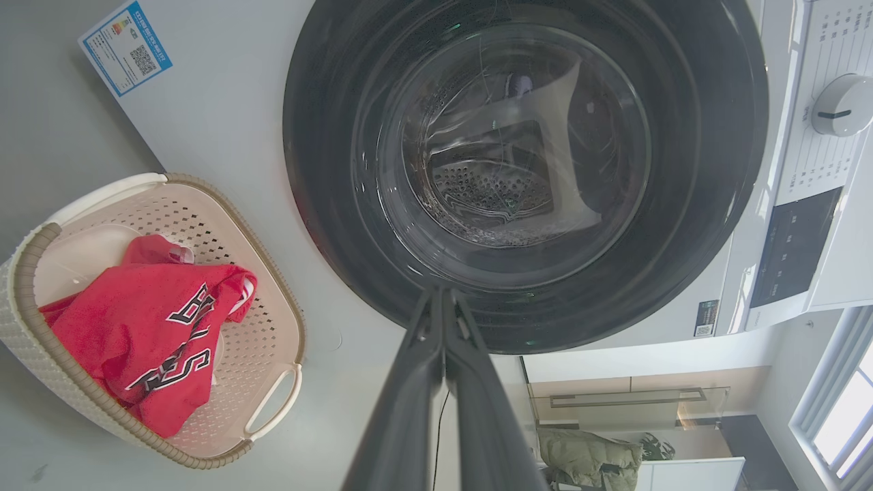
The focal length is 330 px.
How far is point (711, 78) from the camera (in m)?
0.24
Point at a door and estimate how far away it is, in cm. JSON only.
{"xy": [327, 205], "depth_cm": 35.1}
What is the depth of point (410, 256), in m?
0.42
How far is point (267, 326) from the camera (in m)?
0.43
